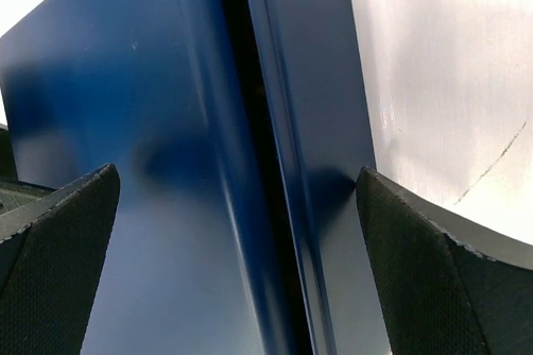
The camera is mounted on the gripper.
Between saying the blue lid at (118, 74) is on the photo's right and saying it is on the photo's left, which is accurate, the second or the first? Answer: the second
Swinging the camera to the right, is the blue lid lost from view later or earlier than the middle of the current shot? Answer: earlier
